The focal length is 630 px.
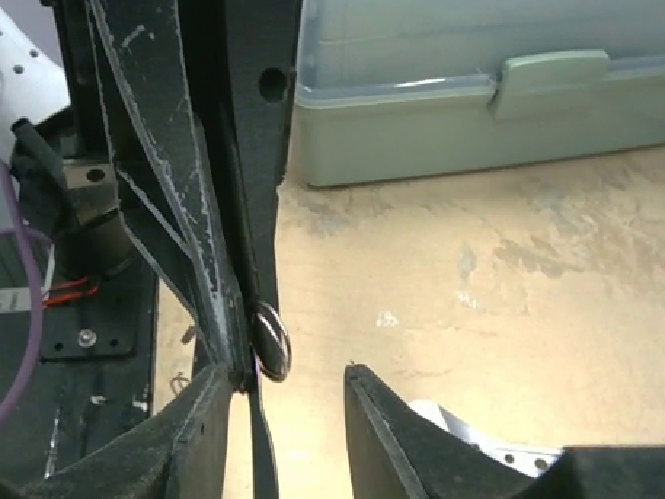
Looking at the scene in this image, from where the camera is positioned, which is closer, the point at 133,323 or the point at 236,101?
the point at 236,101

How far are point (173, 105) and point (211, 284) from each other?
1.85 inches

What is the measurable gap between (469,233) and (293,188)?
0.165 m

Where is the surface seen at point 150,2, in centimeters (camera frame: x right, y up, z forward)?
(-4.4, 6.0, 15.0)

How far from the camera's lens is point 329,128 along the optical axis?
52.5 cm

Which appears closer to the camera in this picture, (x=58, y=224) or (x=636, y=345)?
(x=58, y=224)

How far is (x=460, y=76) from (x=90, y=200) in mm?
305

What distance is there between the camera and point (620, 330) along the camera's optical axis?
50.7 centimetres

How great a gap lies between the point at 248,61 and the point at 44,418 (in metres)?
0.357

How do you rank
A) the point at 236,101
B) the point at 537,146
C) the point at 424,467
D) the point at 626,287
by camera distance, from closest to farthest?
1. the point at 424,467
2. the point at 236,101
3. the point at 626,287
4. the point at 537,146

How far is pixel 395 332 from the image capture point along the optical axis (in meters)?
0.495

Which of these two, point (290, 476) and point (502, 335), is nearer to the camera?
point (290, 476)

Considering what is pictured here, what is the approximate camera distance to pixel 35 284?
1.562 feet

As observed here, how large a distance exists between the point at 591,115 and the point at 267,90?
0.490m

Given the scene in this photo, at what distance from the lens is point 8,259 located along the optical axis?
51.0 centimetres

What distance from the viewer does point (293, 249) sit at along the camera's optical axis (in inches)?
21.48

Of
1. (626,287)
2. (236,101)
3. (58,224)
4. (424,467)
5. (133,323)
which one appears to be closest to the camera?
(424,467)

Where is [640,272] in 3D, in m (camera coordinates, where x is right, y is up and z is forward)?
(0.259, -0.020, 0.548)

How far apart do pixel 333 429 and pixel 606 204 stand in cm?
34.4

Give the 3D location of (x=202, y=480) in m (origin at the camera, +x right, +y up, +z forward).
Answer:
(-0.020, -0.035, 0.095)

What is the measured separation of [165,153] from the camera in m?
0.160

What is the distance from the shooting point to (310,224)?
564 millimetres

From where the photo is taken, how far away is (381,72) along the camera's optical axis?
0.502 m
